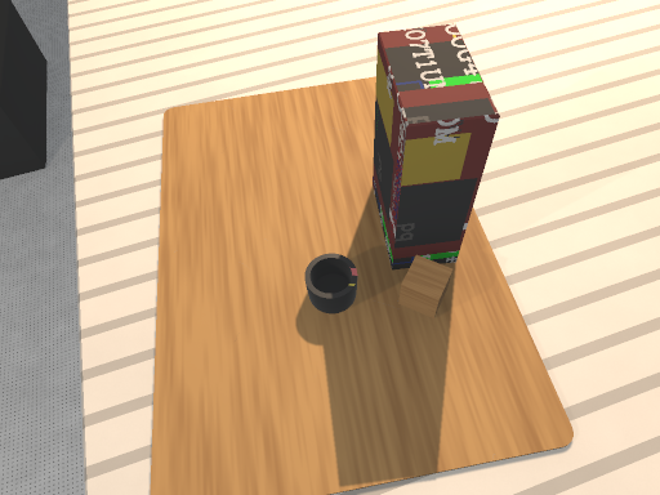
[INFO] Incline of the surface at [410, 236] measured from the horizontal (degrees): 90
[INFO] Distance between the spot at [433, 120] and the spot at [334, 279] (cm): 12.2
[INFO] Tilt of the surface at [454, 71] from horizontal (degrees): 0
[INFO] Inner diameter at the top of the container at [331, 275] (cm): 2.4
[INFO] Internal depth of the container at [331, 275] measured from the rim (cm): 1.7
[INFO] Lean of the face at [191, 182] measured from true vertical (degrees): 90
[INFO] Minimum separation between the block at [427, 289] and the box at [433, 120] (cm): 0.5
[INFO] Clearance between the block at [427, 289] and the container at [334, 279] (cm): 2.5
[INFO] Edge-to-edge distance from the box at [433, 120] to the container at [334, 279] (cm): 2.4
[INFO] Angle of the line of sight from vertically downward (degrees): 35
